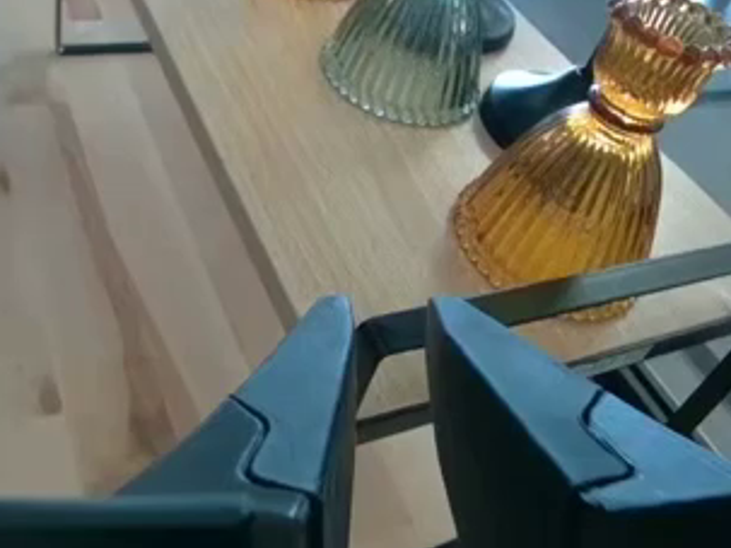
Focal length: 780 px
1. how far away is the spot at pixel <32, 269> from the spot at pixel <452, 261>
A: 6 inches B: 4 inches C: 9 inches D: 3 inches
C
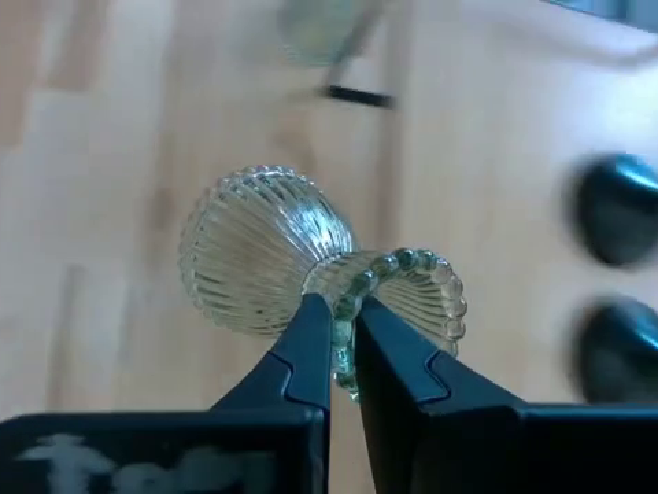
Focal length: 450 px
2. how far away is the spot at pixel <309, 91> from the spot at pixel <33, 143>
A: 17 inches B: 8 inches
B
